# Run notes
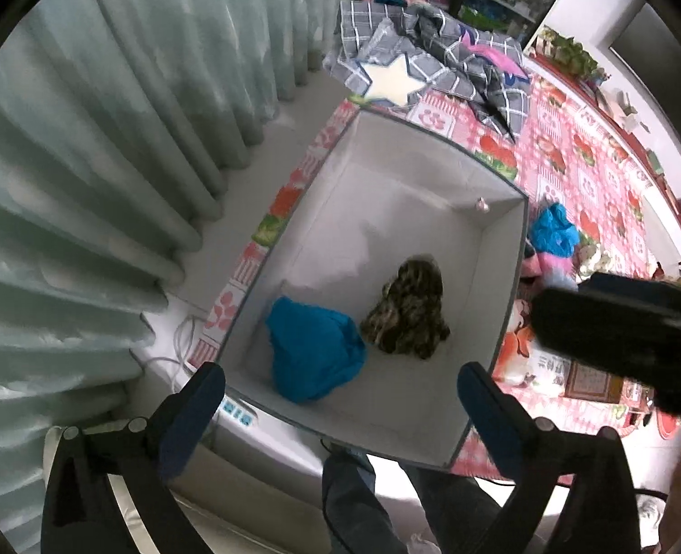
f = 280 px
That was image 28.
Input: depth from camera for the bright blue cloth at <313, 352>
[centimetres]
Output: 23.2
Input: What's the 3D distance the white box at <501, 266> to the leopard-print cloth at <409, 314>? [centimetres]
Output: 11.2
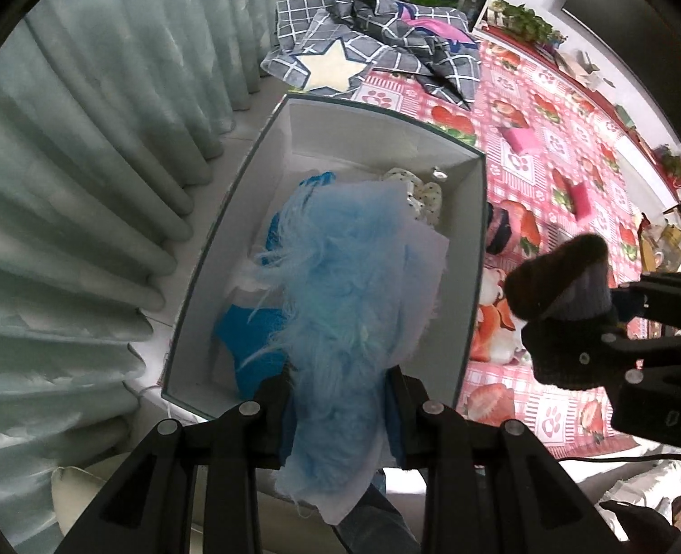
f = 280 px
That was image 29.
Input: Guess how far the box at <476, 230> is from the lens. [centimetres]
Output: 22.1
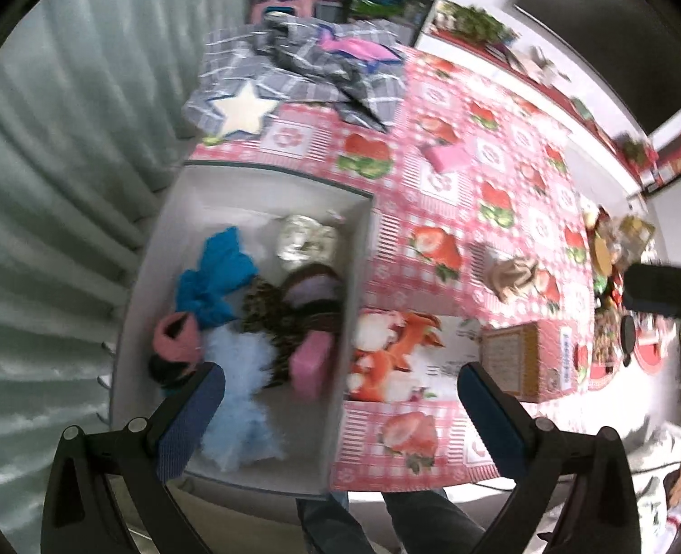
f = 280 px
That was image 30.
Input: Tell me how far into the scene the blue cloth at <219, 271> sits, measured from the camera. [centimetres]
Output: 27.2
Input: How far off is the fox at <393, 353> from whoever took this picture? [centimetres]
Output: 25.5
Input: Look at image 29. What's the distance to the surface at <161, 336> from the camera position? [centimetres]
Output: 76.9
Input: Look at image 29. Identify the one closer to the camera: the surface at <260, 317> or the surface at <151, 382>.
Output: surface at <260, 317>
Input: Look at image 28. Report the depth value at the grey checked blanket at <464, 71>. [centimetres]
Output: 34.2
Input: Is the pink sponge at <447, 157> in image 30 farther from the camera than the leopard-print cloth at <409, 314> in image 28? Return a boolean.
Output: true
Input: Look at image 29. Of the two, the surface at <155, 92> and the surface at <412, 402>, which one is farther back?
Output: surface at <155, 92>
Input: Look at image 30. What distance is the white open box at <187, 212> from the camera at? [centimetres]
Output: 28.2
